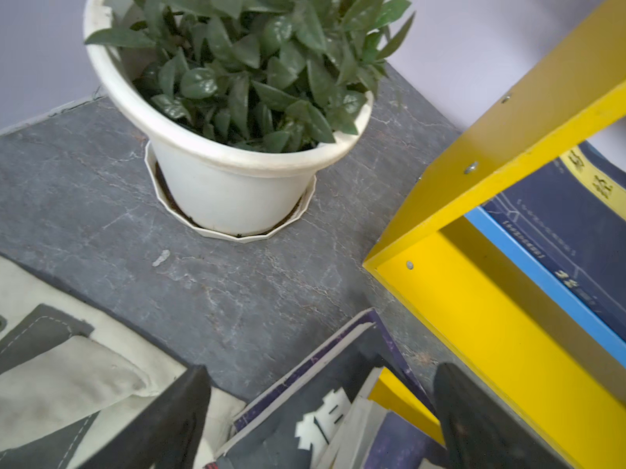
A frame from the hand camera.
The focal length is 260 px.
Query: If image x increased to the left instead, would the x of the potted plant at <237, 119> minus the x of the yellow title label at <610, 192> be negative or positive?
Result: positive
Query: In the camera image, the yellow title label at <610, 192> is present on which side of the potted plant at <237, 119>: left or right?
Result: right
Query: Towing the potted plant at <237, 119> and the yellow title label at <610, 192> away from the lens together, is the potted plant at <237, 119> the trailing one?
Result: yes
